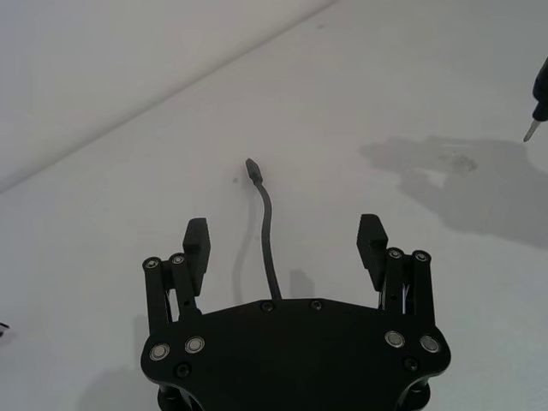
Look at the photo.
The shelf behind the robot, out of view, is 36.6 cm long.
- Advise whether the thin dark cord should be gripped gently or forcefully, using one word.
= Gently
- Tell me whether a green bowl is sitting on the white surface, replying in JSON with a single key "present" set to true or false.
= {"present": false}
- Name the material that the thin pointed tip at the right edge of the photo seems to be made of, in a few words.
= Shiny metal
- For this image, determine the depth of the point at x=148, y=27. Measure in millimeters. Digits only.
= 400
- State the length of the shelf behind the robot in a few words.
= 36.6 cm
- How far is the white table at x=445, y=95 from the point at x=499, y=248 (millimeters)? Digits only.
= 200
